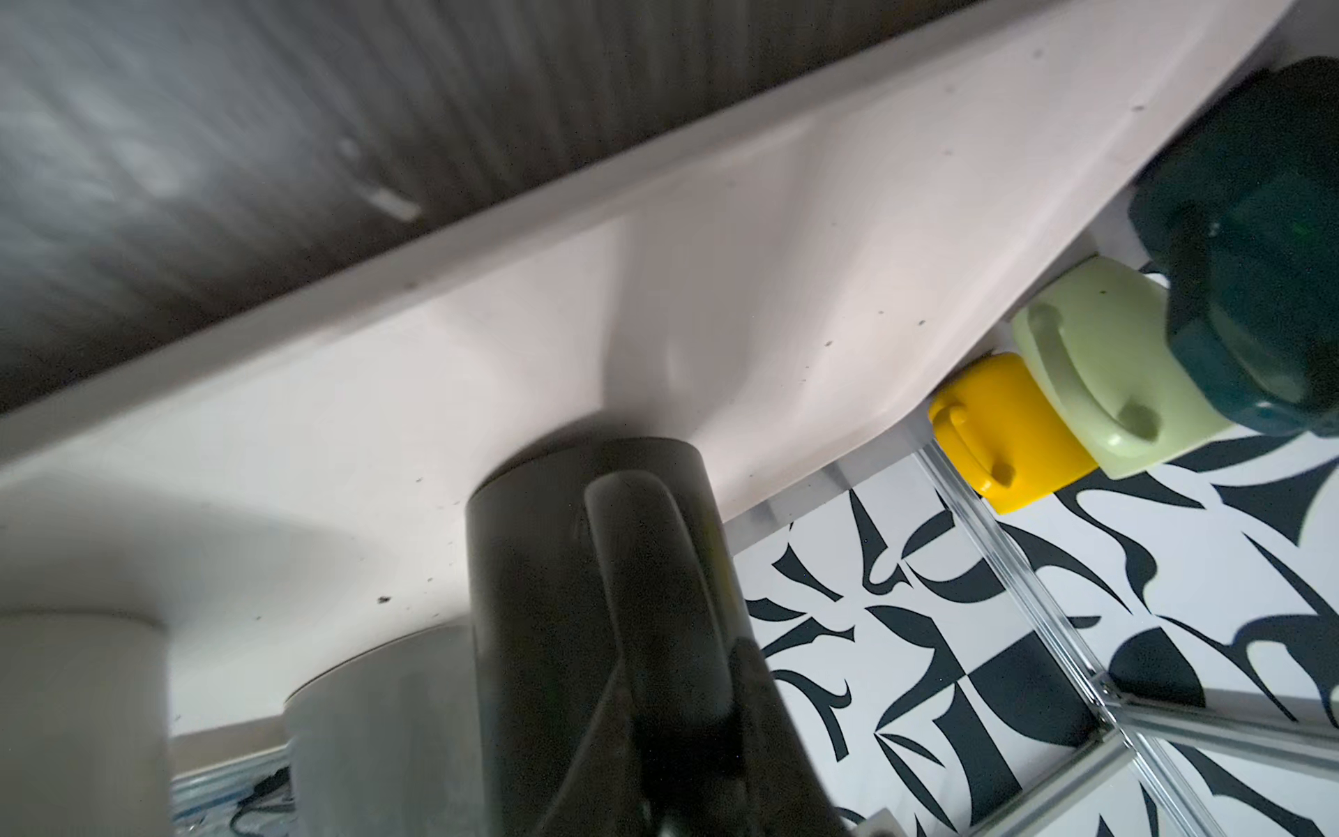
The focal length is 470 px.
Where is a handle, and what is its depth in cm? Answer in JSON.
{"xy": [1099, 425], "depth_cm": 23.1}
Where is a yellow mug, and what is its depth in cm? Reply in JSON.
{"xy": [1006, 440], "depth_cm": 33.7}
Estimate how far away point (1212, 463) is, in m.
0.441
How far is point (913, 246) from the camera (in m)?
0.140
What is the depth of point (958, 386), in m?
0.362
